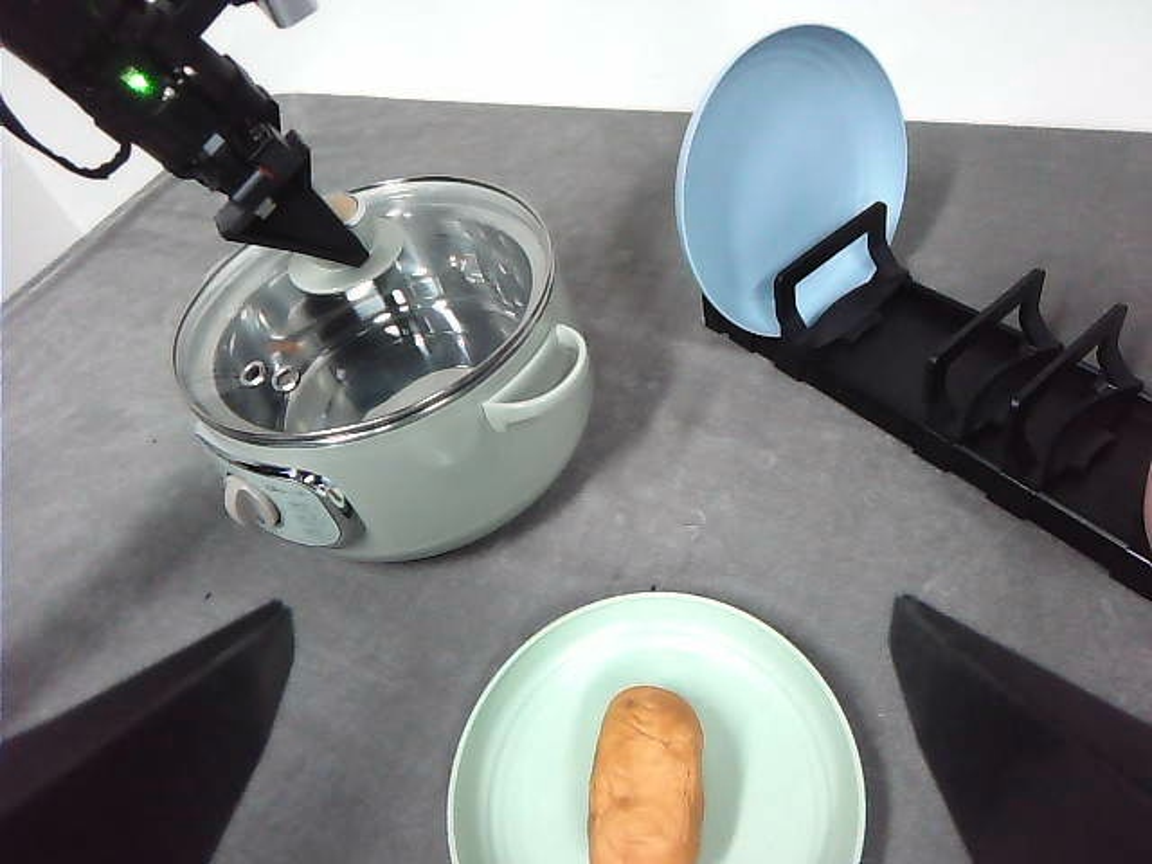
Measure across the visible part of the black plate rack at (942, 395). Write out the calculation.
Real size: about 12.8 cm
Opposite edges: (923, 455), (1038, 270)
Apparent size = sqrt((1038 - 923)^2 + (455 - 270)^2) = 218 px
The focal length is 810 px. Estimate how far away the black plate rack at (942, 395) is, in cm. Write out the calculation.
Depth = focal length * real size / apparent size = 810 * 12.8 / 218 = 47.6 cm
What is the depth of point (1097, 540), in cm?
43.8
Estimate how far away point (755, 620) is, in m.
0.432
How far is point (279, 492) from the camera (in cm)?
45.0
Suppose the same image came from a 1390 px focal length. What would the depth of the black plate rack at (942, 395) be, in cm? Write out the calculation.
Depth = focal length * real size / apparent size = 1390 * 12.8 / 218 = 81.6 cm
